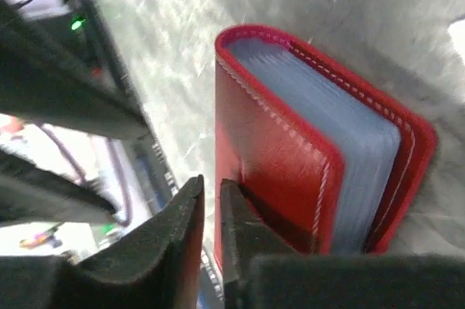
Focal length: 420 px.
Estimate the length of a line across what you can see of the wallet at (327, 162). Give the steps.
Actual size ≈ 6.9 cm
Opposite edges: (215, 92), (405, 212)
Apparent size = √((405 − 215)² + (212 − 92)²) = 225 px
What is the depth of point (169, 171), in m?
0.34
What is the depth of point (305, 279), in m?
0.03
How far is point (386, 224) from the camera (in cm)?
11.4
